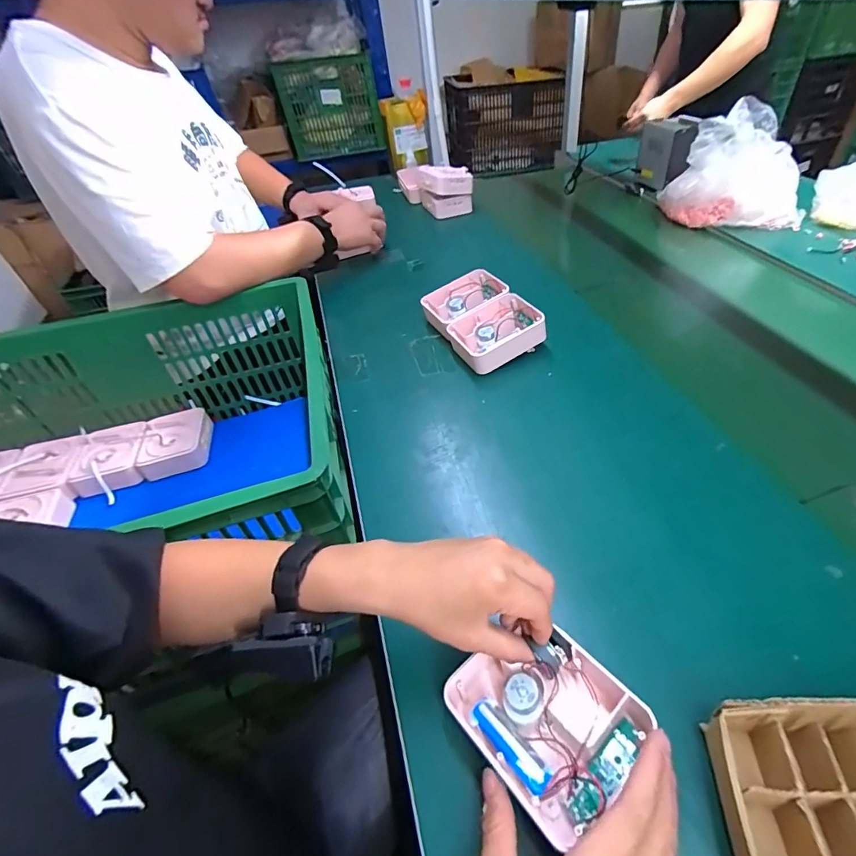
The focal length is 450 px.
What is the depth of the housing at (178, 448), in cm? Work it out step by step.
Edge pixels: (140, 443), (211, 443)
Physical size ≈ 12.5 cm
Size in pixels = 211 - 140 = 71 px
Distance = focal length × physical size / size in pixels = 450 × 12.5 / 71 = 79.2 cm
